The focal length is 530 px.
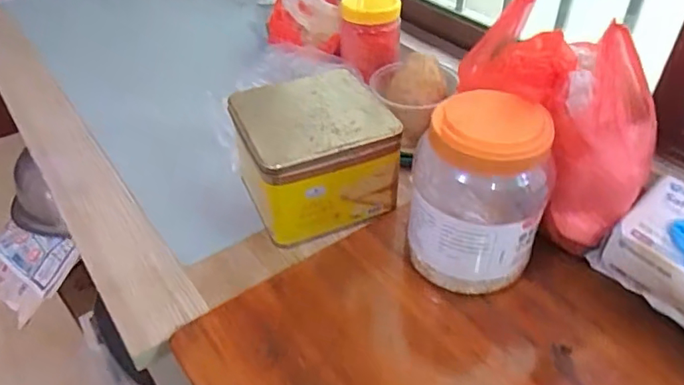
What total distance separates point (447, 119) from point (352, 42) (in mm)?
369

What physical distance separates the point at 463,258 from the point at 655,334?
21.3 centimetres

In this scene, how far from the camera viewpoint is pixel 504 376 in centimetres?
51.6

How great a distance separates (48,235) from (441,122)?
0.97 m

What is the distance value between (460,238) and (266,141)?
0.805 ft

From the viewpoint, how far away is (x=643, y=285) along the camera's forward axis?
0.55 metres

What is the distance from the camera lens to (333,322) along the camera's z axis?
0.57 m

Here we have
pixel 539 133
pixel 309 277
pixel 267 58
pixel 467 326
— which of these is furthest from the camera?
pixel 267 58

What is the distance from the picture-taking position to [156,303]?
0.60 metres

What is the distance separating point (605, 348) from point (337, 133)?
365mm

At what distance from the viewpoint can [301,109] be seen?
0.66 m

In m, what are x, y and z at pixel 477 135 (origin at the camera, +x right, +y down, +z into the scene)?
(0.128, -0.053, 0.495)

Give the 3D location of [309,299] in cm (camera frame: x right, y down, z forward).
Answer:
(-3.7, 12.1, 59.8)

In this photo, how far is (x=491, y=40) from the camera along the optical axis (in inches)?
26.52

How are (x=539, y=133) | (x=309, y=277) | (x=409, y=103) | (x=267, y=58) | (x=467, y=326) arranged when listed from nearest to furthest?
1. (x=539, y=133)
2. (x=467, y=326)
3. (x=309, y=277)
4. (x=409, y=103)
5. (x=267, y=58)

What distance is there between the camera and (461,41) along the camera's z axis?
0.88 m

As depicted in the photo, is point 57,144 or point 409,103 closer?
point 409,103

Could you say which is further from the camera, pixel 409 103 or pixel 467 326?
pixel 409 103

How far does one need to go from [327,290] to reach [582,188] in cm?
29.8

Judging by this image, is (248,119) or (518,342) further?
(248,119)

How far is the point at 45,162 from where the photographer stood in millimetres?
808

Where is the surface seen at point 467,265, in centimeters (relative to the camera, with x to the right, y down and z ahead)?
(13.2, 7.7, 55.3)

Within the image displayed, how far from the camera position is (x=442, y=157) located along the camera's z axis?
0.53m
